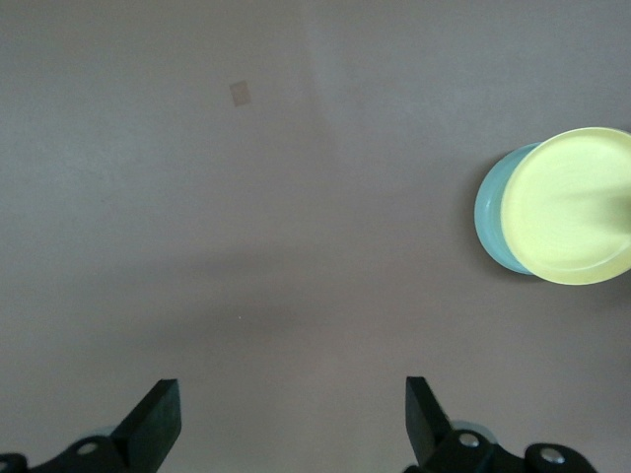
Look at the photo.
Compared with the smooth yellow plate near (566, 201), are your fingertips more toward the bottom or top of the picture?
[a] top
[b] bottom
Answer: b
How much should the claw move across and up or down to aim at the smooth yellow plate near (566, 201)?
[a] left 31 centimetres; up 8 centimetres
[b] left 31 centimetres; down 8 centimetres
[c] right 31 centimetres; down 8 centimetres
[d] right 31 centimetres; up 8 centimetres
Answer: d
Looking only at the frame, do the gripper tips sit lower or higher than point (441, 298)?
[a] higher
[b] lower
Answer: b
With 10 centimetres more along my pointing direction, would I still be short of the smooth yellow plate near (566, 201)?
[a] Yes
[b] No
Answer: a
